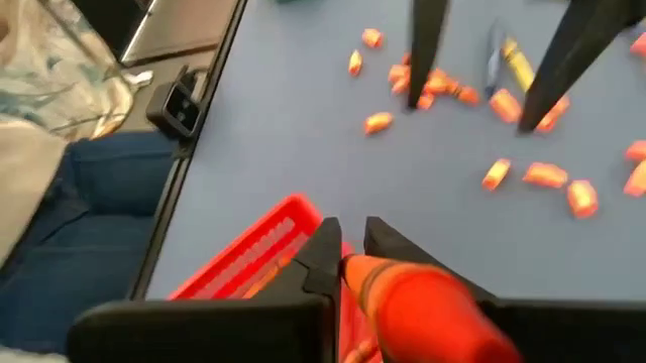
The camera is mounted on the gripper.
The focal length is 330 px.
* **sensor-to-spot at <466, 99> distance:** 11.3 in
* **the spot at <182, 91> camera range:** 13.7 in
* **depth of the spot at <445, 182>:** 10.2 in
* **the spot at <396, 133> z distance from camera:** 11.6 in
